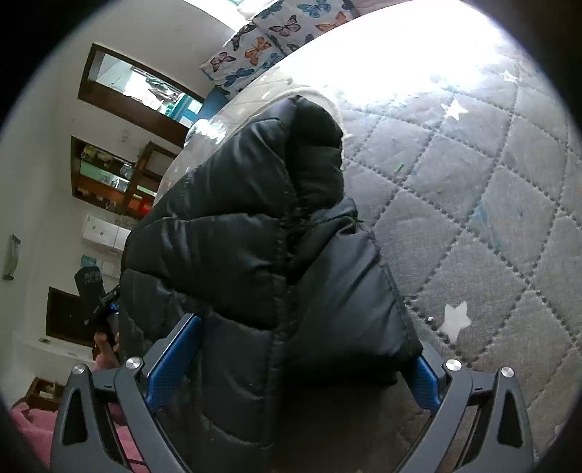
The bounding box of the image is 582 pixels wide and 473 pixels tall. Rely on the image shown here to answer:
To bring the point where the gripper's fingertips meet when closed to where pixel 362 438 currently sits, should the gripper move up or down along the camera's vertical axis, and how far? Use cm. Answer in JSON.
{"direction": "down", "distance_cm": 8.1}

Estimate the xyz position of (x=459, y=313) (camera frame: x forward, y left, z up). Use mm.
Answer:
(92, -89, -33)

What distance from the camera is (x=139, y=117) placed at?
1799 mm

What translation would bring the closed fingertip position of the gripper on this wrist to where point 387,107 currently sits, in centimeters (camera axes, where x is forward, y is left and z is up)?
(2.8, -8.4, 16.6)

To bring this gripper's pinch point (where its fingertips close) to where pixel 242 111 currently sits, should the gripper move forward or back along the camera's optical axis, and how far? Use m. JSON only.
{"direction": "forward", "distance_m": 0.291}

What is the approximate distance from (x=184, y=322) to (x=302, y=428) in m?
0.115

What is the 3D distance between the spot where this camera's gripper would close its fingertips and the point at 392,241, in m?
0.075

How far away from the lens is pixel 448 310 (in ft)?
0.317

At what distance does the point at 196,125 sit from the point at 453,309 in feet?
5.523

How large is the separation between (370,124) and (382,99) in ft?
0.113

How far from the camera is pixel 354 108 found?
18.6 centimetres

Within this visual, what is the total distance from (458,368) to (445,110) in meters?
0.174

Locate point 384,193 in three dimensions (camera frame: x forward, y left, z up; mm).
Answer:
(144, -64, 41)

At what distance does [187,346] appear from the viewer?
94 mm

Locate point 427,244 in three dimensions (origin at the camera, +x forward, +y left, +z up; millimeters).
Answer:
(114, -79, 4)

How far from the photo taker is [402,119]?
0.144 metres

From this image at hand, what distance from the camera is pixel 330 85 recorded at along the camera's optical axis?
23.2 cm

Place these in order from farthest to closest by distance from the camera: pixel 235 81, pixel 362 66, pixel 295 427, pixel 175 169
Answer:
pixel 235 81, pixel 175 169, pixel 362 66, pixel 295 427

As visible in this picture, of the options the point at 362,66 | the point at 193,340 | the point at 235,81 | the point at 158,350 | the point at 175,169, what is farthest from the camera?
the point at 235,81

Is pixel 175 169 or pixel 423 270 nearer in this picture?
pixel 423 270

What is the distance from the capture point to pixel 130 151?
217.0cm

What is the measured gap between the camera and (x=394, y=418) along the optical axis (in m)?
0.093

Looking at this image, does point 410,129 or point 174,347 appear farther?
point 410,129

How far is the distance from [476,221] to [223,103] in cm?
196.2

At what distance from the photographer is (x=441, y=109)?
119 millimetres

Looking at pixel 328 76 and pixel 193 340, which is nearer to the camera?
pixel 193 340

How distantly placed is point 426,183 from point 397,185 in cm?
2.2
